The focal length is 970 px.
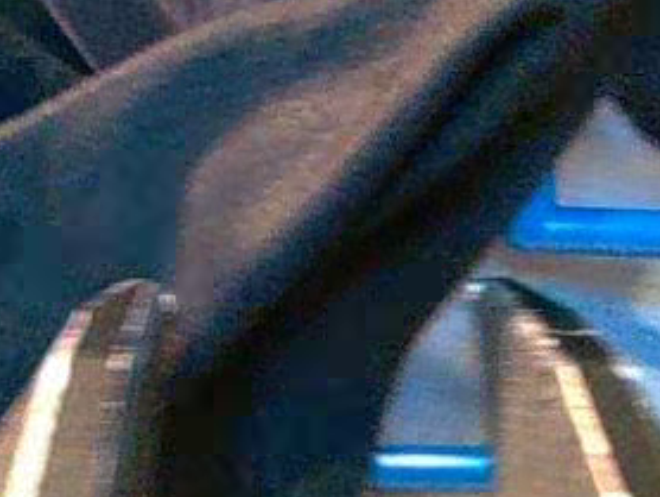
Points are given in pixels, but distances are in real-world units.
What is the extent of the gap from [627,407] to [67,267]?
66 millimetres

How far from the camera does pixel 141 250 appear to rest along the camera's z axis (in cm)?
11.4

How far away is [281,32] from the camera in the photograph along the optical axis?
10.9cm

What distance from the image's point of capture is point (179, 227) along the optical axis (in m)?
0.112

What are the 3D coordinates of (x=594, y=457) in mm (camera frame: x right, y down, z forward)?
(21, 17, 81)

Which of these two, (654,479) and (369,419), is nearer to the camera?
(654,479)

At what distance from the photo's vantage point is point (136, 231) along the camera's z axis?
0.114 metres

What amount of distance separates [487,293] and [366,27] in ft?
0.100

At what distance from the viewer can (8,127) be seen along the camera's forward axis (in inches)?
4.81

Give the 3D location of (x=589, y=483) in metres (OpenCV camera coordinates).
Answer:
(0.020, 0.019, 0.080)

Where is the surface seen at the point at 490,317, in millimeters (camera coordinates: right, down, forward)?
(16, 7, 99)

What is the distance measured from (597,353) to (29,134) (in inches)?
2.86

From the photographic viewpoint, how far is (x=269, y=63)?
10.9 centimetres

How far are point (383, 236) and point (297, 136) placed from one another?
0.015 m

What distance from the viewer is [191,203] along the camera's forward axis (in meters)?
0.112

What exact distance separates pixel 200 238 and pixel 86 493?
40mm

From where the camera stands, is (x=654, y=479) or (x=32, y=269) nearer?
(x=654, y=479)

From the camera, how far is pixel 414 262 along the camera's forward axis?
0.109 m

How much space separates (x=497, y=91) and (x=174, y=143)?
0.126ft

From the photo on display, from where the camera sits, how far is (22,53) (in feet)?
1.464
